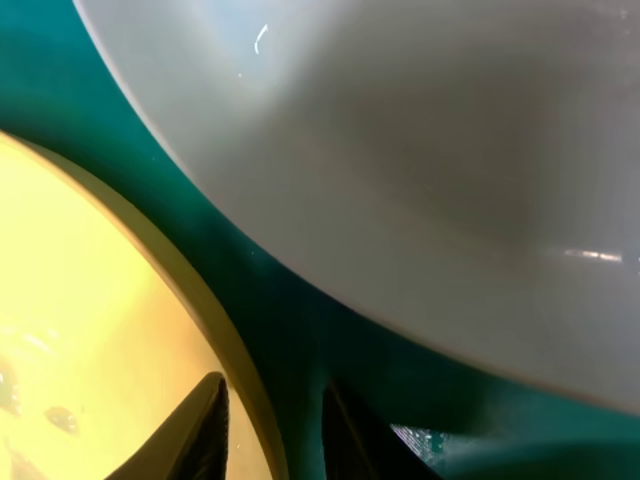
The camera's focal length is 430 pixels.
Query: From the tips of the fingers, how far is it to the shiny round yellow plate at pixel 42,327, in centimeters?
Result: roughly 6.6 cm
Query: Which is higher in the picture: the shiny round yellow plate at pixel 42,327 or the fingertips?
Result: the shiny round yellow plate at pixel 42,327
